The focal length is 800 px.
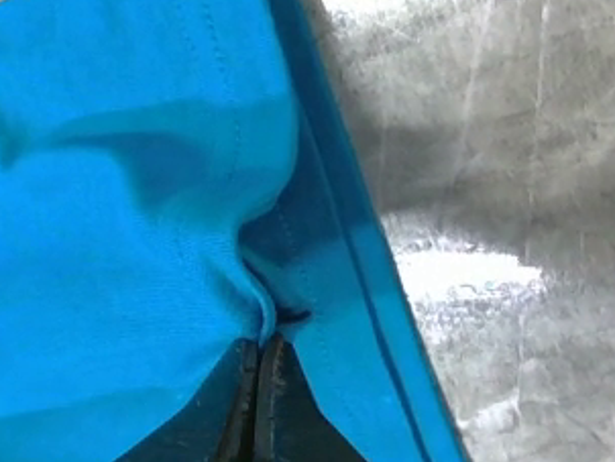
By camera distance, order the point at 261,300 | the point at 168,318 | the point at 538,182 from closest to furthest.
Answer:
the point at 538,182
the point at 261,300
the point at 168,318

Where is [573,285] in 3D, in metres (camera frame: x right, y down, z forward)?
(0.054, 0.011, 0.163)

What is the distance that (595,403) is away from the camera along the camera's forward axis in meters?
0.17

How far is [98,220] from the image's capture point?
0.20 meters

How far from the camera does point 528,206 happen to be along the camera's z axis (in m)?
0.16

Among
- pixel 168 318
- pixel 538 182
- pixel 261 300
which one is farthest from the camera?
pixel 168 318

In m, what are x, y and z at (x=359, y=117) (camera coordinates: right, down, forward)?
(0.011, -0.024, 0.170)

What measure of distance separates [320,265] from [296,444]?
91 mm

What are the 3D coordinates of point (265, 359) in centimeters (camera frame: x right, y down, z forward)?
(-0.7, 2.1, 13.0)

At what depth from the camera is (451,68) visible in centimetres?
15.8

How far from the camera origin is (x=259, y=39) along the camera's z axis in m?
0.17

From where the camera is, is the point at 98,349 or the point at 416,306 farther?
the point at 98,349

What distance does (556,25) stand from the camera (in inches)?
5.76

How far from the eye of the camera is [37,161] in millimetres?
204

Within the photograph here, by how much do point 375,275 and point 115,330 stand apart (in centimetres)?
7.8

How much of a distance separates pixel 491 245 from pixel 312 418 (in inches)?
3.09

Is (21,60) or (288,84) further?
(21,60)

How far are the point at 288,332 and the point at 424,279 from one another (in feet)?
0.11

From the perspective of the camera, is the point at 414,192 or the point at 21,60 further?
the point at 21,60

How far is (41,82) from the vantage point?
19.8cm

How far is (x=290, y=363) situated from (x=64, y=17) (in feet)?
0.36

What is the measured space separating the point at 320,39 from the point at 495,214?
51 mm

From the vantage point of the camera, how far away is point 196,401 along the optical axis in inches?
4.26
